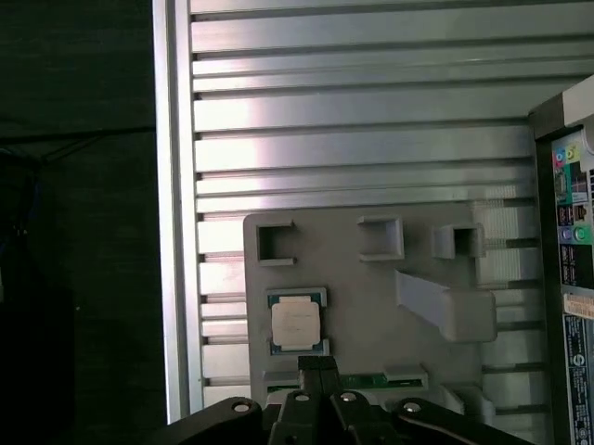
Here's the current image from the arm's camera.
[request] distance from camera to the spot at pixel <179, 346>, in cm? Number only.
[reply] 35.4
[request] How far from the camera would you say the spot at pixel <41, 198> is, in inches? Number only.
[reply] 47.1
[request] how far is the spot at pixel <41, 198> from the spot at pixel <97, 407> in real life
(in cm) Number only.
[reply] 70.3
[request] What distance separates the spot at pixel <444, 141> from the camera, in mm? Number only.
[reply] 356
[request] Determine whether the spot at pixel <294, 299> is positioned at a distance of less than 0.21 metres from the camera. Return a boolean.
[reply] false
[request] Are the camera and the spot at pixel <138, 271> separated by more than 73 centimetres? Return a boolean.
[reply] true
